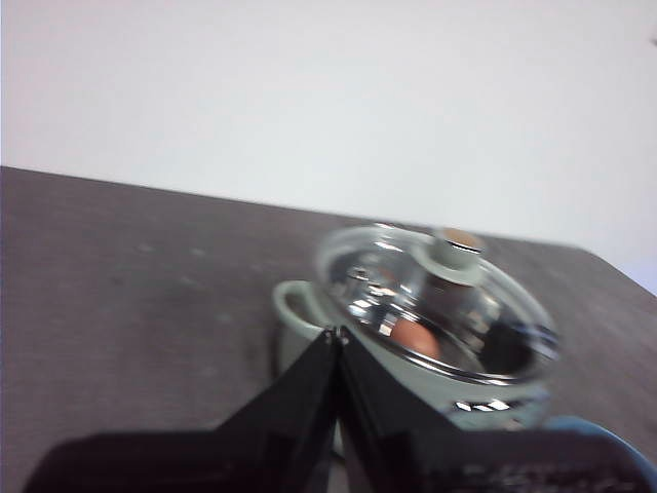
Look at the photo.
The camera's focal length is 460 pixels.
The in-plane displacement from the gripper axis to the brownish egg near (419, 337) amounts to 8.1 cm to the right and 17.3 cm down.
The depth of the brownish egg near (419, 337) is 45.7 cm.
